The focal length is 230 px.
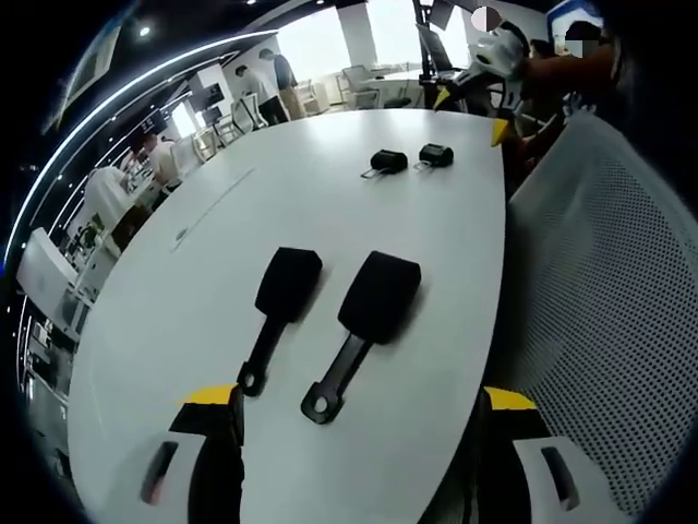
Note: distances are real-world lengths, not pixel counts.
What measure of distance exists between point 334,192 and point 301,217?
0.068m

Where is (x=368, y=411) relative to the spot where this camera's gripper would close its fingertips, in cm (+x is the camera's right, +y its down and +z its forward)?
(0.4, 5.1, 5.1)

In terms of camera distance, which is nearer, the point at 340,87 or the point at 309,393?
the point at 309,393

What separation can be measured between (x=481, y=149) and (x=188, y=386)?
0.621 m

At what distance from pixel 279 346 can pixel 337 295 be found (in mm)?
80

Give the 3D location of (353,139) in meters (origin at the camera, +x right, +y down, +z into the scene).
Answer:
(-0.012, -0.325, 0.477)

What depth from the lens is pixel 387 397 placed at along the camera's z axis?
0.558 ft

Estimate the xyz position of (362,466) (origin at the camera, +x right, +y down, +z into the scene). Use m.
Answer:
(0.003, 0.151, 0.139)

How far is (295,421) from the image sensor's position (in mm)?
170

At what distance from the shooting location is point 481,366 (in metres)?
0.167

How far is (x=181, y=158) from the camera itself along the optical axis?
63.30 inches

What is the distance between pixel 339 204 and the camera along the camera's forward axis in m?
0.326

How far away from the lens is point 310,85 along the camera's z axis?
2977 mm

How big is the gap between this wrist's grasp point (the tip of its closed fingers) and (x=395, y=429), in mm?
77

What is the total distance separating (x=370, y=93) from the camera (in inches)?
68.05

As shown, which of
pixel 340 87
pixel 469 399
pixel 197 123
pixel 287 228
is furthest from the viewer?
pixel 340 87

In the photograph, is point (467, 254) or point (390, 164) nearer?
point (467, 254)

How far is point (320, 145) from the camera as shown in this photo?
49.4 cm

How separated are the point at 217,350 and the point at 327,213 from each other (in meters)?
0.235

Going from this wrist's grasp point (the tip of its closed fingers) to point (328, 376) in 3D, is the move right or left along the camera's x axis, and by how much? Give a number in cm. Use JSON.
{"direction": "left", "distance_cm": 2.9}

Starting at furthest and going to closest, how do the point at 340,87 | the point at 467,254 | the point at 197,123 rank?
the point at 340,87
the point at 197,123
the point at 467,254

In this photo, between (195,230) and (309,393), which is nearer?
(309,393)

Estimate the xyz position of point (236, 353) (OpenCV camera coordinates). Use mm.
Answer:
(-136, 84, 221)

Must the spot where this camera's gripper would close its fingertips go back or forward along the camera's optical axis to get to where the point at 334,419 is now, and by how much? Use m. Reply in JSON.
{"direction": "forward", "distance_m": 0.051}

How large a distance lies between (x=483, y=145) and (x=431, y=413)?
482mm

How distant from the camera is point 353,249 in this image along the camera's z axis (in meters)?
0.269

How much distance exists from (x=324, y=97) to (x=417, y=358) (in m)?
4.590
